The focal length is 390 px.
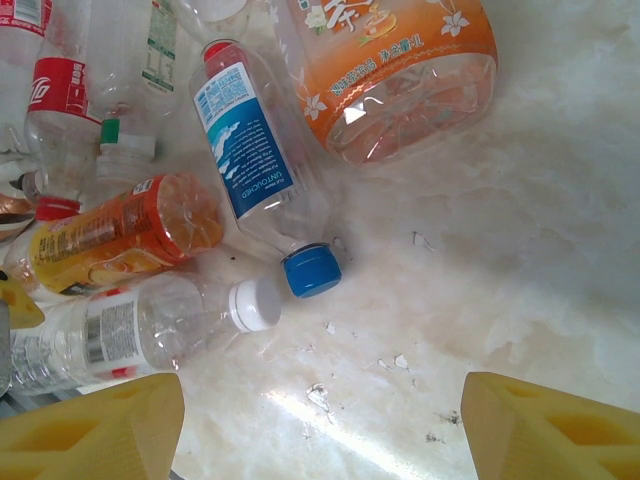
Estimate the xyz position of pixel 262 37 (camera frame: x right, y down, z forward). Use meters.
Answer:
(-0.045, -0.162, 0.307)

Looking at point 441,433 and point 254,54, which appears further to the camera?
point 254,54

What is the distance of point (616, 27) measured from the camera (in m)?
0.213

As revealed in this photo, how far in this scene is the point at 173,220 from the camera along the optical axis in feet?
0.811

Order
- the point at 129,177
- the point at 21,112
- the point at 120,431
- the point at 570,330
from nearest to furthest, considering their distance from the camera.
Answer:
the point at 120,431, the point at 570,330, the point at 129,177, the point at 21,112

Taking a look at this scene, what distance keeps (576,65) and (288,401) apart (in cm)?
26.3

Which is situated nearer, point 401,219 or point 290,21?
point 290,21

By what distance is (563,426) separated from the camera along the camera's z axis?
70 millimetres

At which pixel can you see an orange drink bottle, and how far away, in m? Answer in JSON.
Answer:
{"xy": [126, 232], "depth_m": 0.249}

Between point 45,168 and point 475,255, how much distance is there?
343mm

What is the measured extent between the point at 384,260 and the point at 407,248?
0.052ft

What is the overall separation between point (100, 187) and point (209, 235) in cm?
14.6

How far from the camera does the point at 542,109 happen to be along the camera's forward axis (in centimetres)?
22.1

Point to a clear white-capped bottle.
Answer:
[140, 330]

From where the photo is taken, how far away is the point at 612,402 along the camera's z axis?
0.620ft

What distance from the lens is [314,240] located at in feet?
0.752

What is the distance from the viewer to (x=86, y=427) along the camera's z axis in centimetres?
6.9

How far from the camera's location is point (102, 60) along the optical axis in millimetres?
291

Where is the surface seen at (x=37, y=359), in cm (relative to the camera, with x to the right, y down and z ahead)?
(-19.1, 7.8, 26.3)
